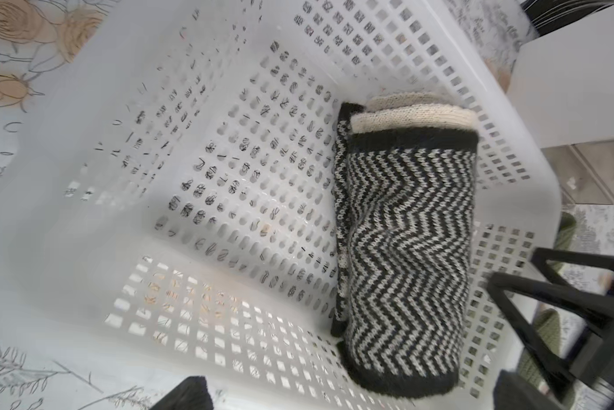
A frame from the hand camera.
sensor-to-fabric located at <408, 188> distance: 9.1 inches
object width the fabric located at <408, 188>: 4.5 inches
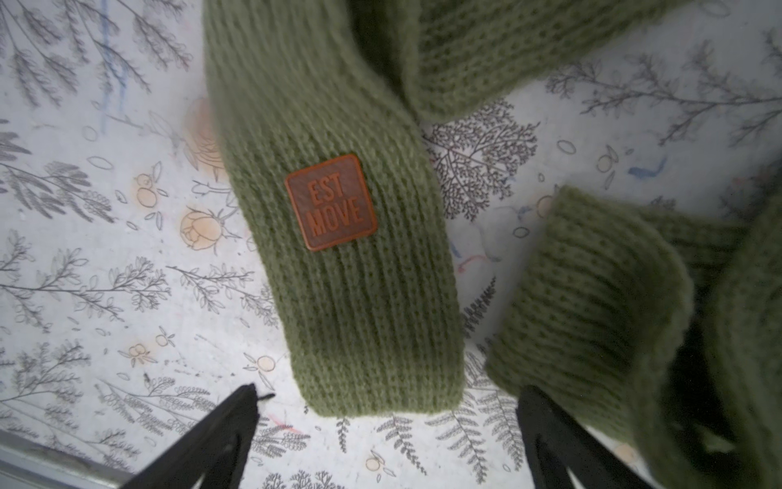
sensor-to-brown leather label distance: 4.0 inches
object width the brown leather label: 1.1 inches
